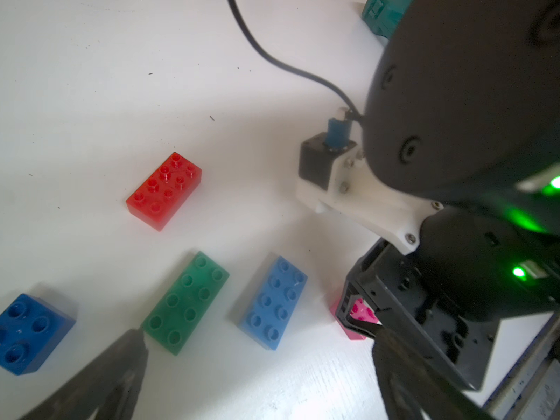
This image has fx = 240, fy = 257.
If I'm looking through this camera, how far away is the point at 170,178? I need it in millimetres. 203
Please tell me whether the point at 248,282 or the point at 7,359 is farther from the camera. point at 248,282
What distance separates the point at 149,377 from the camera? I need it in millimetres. 157
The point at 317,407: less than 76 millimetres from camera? No.
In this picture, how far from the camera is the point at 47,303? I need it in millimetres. 149
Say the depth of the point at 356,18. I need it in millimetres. 536
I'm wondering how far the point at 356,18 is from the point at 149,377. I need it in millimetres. 684
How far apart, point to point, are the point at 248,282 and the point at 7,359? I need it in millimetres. 155
